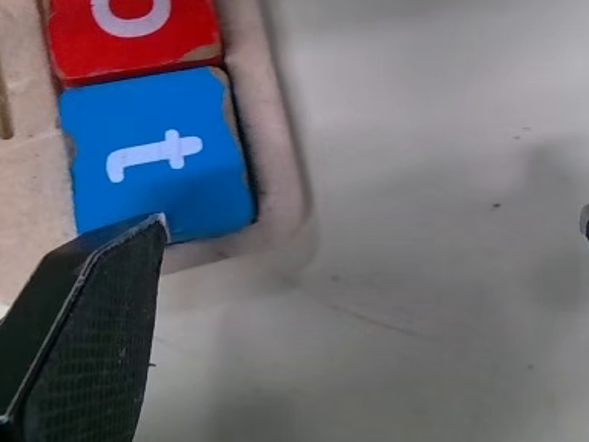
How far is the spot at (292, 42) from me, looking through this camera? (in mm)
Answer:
133 millimetres.
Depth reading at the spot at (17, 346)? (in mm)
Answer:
64 millimetres.
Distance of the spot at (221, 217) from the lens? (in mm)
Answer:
114 millimetres.
